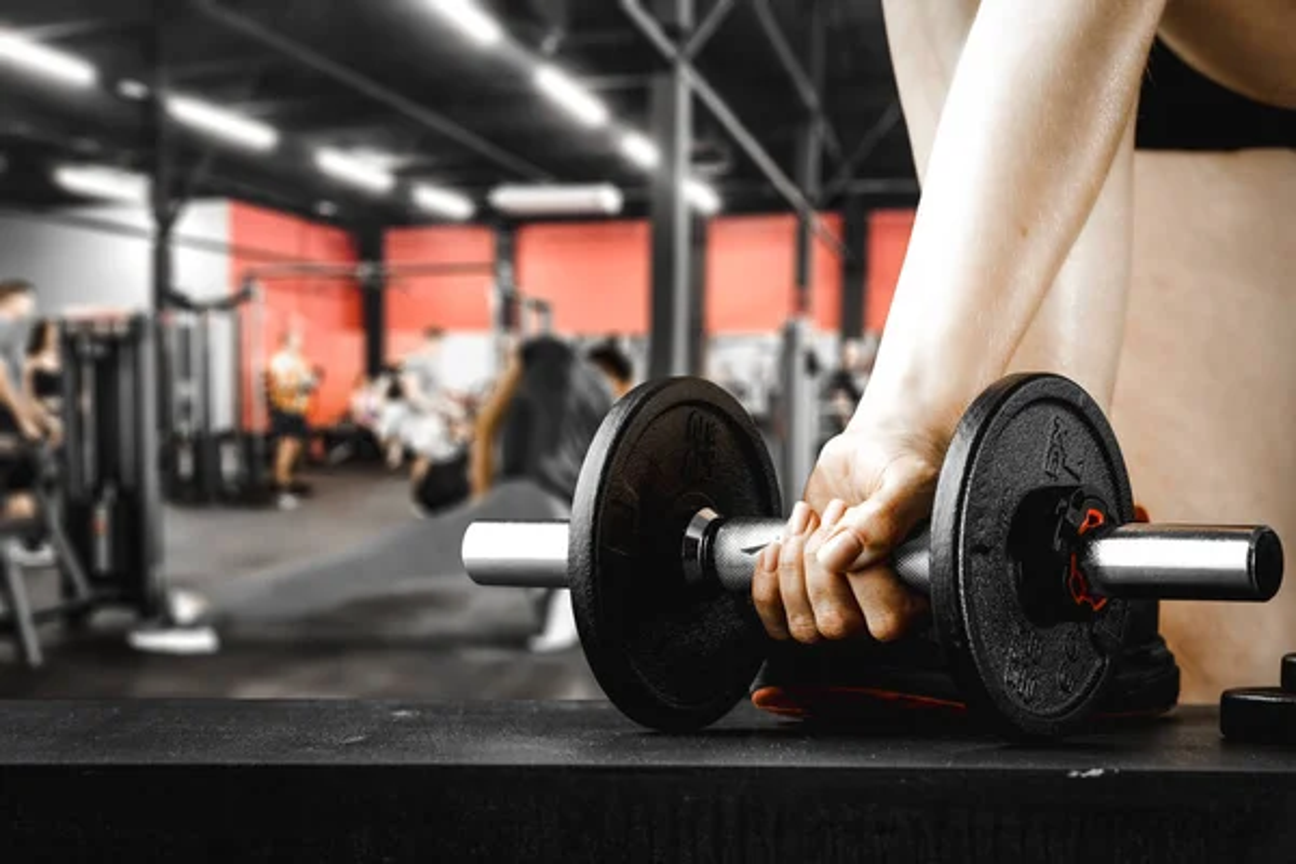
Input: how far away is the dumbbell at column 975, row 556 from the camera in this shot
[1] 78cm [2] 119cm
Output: 1
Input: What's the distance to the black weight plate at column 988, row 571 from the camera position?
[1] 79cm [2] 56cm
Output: 1
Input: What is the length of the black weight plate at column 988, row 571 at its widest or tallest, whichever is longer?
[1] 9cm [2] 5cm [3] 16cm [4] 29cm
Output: 3
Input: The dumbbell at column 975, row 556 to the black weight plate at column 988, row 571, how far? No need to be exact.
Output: 1cm.
